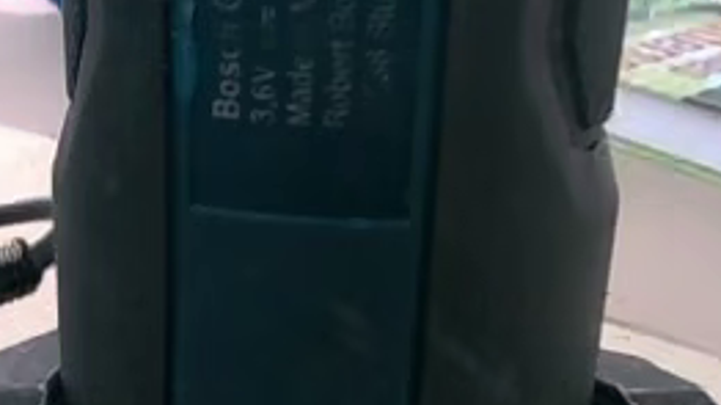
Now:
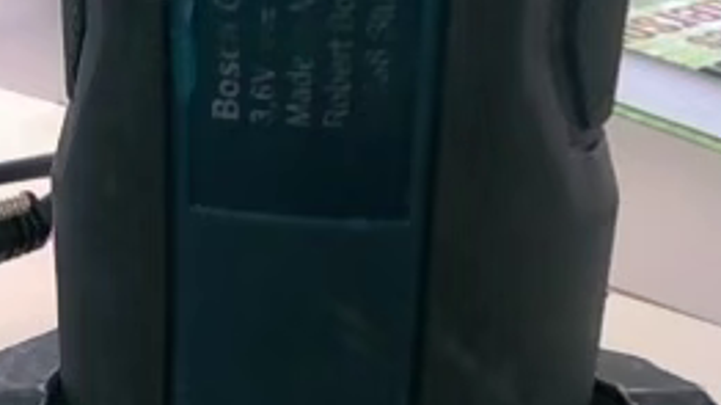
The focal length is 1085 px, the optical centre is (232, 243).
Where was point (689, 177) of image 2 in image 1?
[674, 206]
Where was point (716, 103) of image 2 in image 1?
[699, 131]
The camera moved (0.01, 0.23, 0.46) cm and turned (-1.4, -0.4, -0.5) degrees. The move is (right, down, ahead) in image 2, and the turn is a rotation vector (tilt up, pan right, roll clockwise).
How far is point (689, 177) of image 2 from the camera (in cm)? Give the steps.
In image 1: (674, 206)
Lens distortion: small
Without the rotation = (674, 206) rotated by (1.4, 0.4, 0.5) degrees = (684, 183)
Disparity in y = 183 - 177 = 6 px, too small to triangulate
Estimated depth ≈ 46.7 cm
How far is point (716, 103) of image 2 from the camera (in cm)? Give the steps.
In image 1: (699, 131)
Lens distortion: small
Without the rotation = (699, 131) rotated by (1.4, 0.4, 0.5) degrees = (710, 108)
Disparity in x = 710 - 716 = -6 px, too small to triangulate
Estimated depth ≈ 49.0 cm
